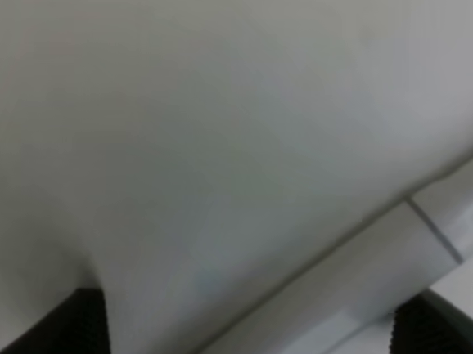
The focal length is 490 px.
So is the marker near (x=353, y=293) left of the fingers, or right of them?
right

